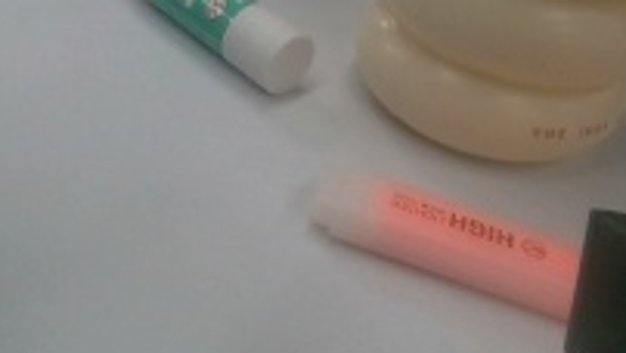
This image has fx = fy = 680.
how far away is the orange highlighter at 457,246 from the surface at 354,17
[inches]
If something is missing from the image, reply not visible.
Answer: 6.1
Point to a green-and-white glue stick, then give the depth in inches. If something is missing from the image, reply not visible.
Answer: 218,13, 10.2 inches
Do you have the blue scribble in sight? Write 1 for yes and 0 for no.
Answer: 0
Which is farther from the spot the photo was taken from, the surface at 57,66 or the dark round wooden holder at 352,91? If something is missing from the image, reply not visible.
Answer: not visible
